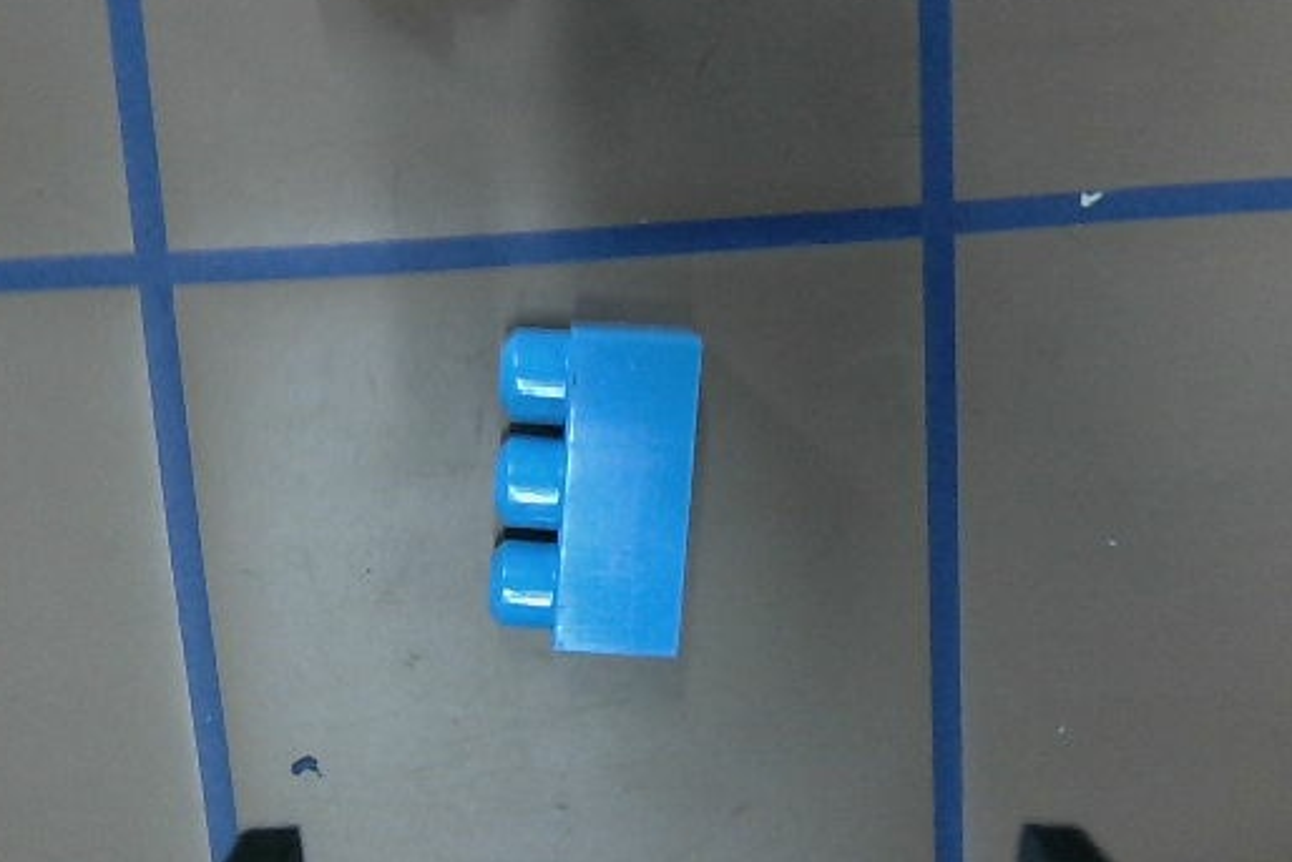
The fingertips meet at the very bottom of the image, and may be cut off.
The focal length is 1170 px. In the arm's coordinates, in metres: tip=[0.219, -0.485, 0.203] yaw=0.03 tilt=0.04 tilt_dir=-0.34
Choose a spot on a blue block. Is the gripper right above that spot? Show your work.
Blue block: pixel (602, 476)
Where the gripper would land: (602, 548)
Offset right in the image ≈ 0.000 m
Offset up in the image ≈ 0.022 m
Image right, in the arm's axes = (cos(yaw), sin(yaw)) = (cos(0.03), sin(0.03)) = (1.000, 0.030)
Image up, in the arm's axes = (-sin(yaw), cos(yaw)) = (-0.030, 1.000)
Move = offset right · image right + offset up · image up = 0.000 · (1.000, 0.030) + 0.022 · (-0.030, 1.000) = (-0.001, 0.022) m
New position = tip + move = (0.219, -0.485) + (-0.001, 0.022) = (0.218, -0.463) m
Distance to move = √((-0.001)² + 0.022²) = 0.022 m
Lined up (within 0.02 m)? 0.022 ≥ 0.02, so no
